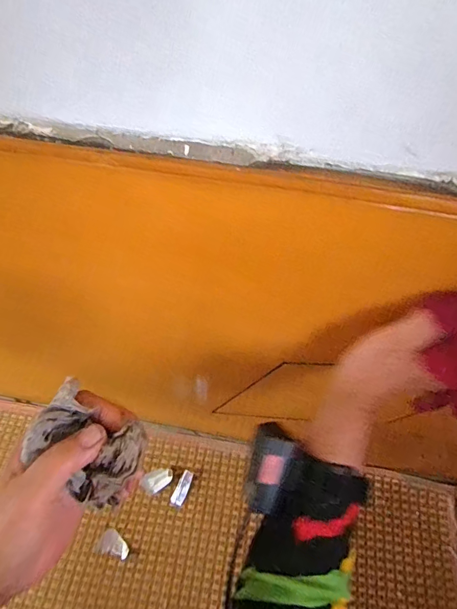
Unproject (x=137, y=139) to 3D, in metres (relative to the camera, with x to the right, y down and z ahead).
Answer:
(-0.050, -0.091, 0.220)

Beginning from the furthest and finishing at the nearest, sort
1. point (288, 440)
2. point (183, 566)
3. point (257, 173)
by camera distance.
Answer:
1. point (183, 566)
2. point (288, 440)
3. point (257, 173)

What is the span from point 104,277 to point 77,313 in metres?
0.120

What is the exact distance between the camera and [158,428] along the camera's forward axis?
69.5 cm

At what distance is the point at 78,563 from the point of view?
1.960 feet

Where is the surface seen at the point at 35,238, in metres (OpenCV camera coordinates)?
(-0.443, -0.152, 0.924)

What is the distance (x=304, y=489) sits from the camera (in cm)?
33.5

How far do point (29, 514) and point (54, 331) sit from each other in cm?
87.8

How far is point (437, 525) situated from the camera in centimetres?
63.7

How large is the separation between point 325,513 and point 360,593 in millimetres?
393

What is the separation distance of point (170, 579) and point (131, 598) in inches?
2.37

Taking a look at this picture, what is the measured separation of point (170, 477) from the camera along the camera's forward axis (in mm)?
665

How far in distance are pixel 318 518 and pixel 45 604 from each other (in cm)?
48.5

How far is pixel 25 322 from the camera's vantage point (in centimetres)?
101.0

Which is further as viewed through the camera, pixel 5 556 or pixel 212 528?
pixel 212 528

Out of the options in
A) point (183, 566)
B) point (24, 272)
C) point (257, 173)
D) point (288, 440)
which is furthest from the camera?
point (24, 272)

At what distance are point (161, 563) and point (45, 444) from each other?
0.474m

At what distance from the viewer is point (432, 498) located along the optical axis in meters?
0.652

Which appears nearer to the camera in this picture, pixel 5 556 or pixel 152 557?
pixel 5 556

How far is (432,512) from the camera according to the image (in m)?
0.646

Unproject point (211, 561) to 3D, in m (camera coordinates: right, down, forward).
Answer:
(-0.025, 0.387, 0.606)

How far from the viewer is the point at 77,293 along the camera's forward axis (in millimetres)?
1018

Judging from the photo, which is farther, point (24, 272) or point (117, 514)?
point (24, 272)
